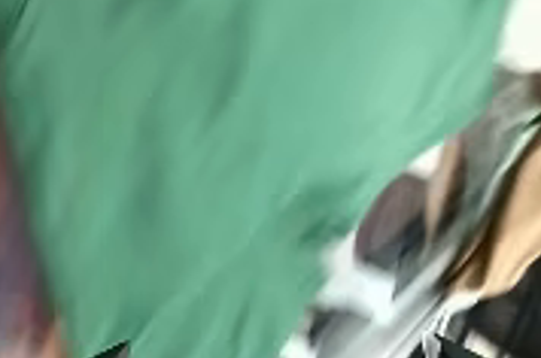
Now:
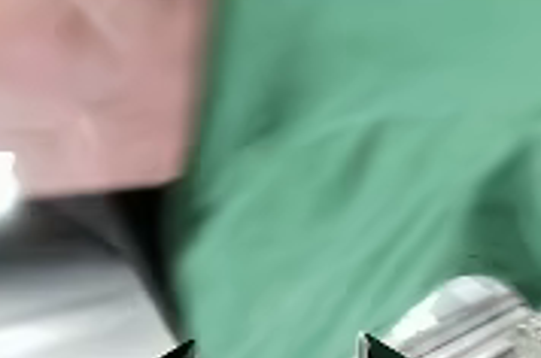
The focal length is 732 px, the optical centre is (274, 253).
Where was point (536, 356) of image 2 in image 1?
out of view
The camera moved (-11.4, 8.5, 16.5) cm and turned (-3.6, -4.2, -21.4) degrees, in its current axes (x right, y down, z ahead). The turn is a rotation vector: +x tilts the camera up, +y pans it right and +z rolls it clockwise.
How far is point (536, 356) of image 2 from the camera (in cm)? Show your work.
Match in image 1: out of view, so can't triangulate
Depth: about 56.4 cm
